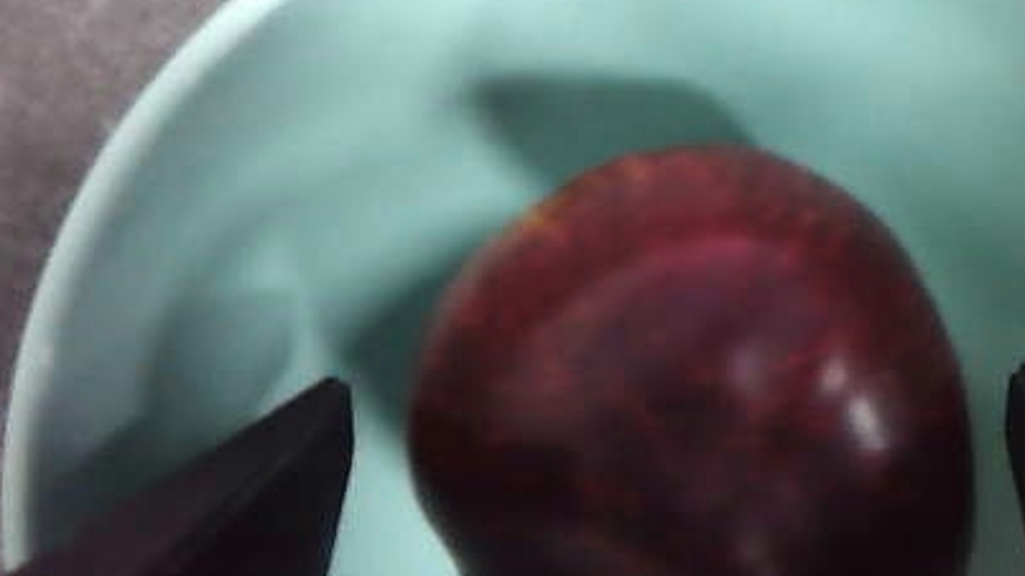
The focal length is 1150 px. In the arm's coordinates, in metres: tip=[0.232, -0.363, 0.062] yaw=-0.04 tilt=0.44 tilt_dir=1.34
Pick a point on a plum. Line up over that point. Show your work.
Plum: pixel (692, 447)
Spot straight below the gripper: (693, 404)
Gap right in the image ≈ -0.002 m
Gap up in the image ≈ -0.001 m
Image right, in the arm's axes = (cos(yaw), sin(yaw)) = (cos(-0.04), sin(-0.04)) = (0.999, -0.040)
Image up, in the arm's axes = (-sin(yaw), cos(yaw)) = (0.040, 0.999)
Move = gap right × image right + gap up × image up = -0.002 × (0.999, -0.040) + (-0.001) × (0.040, 0.999) = (-0.002, -0.001) m
Goal = tip + move = (0.232, -0.363) + (-0.002, -0.001) = (0.230, -0.364) m
Distance to move = √((-0.002)² + (-0.001)²) = 0.002 m
Already lined up (within 0.02 m)? 0.002 < 0.02, so yes
